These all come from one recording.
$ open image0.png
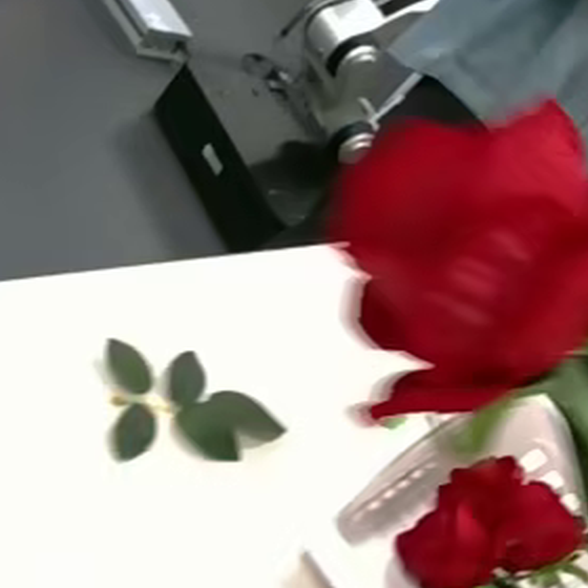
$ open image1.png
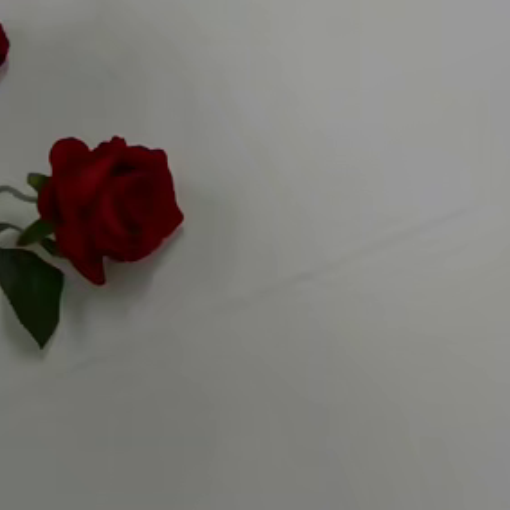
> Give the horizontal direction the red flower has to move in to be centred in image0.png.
Left.
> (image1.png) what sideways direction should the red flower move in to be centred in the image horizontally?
Right.
